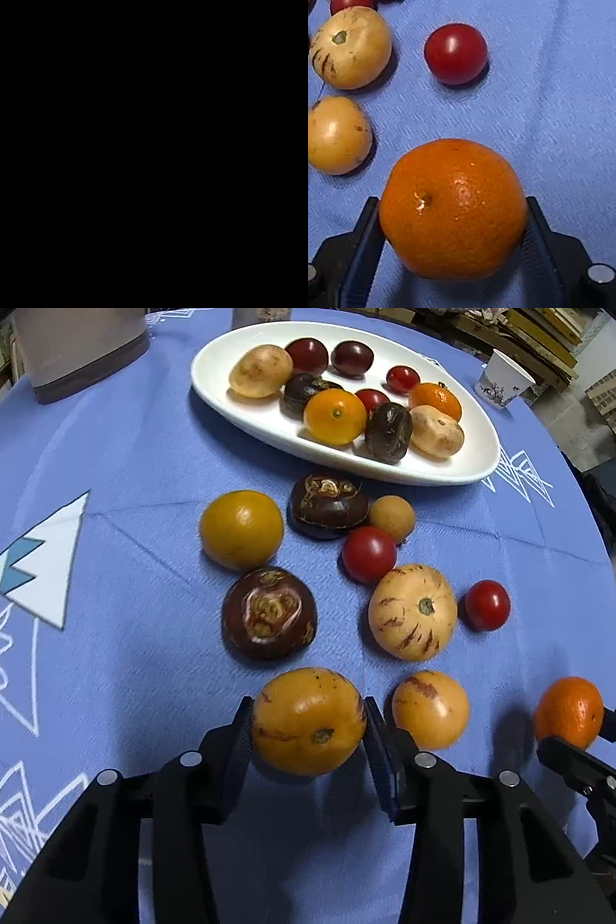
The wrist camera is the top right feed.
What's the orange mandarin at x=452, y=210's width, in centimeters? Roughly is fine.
That'd be about 4 cm.
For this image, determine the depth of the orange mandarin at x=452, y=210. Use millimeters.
Depth: 94 mm.
